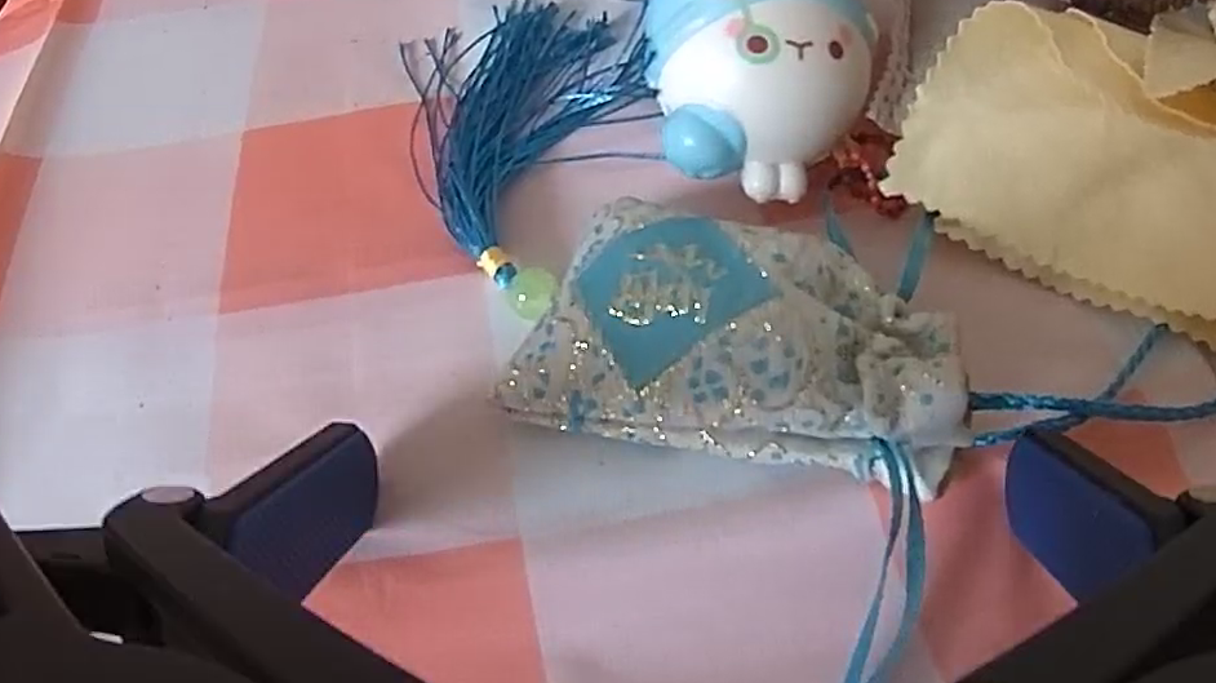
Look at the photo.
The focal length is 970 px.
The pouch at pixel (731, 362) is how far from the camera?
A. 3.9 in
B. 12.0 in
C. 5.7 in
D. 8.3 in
C. 5.7 in
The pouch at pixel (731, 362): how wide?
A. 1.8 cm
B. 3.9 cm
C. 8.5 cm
B. 3.9 cm
